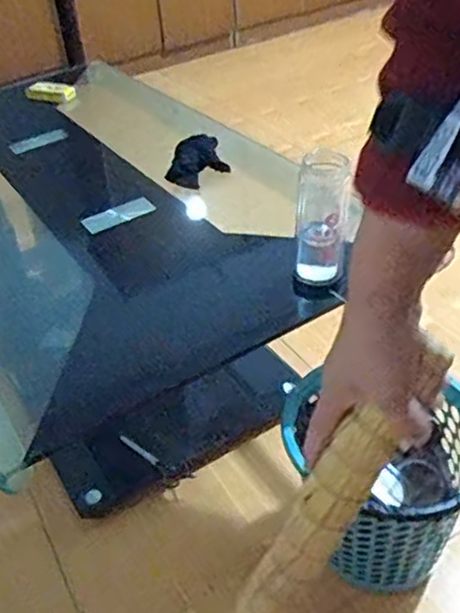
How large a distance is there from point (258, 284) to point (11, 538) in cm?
67.5

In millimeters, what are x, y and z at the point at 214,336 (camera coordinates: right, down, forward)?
(-32, 59, 1302)

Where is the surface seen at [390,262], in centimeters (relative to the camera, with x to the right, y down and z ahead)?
(10.2, -2.9, 42.4)

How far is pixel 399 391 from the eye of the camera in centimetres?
43.7

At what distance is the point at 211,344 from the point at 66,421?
1.049ft

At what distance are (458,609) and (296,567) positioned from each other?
0.615 metres

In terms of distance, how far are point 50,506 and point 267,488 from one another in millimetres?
398

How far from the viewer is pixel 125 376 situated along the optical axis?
120.6 cm

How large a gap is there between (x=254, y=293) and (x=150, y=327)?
250 millimetres

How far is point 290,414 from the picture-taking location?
38.35 inches

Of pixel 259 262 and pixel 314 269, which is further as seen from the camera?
pixel 259 262

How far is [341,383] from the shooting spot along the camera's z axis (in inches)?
18.58

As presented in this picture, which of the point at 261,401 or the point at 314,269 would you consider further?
the point at 261,401

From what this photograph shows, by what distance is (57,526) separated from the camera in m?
1.184

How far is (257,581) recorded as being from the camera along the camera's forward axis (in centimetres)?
53.5

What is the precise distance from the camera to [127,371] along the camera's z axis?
1.210 m

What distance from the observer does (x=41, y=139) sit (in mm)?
1393

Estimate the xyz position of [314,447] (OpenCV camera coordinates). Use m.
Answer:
(0.062, 0.103, 0.497)

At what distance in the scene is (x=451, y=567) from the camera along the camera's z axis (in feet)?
3.474

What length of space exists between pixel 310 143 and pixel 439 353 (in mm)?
1864

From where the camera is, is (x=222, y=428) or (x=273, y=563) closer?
(x=273, y=563)

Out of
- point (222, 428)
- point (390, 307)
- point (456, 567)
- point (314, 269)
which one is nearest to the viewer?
point (390, 307)

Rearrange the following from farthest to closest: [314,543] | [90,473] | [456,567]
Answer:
[90,473] → [456,567] → [314,543]
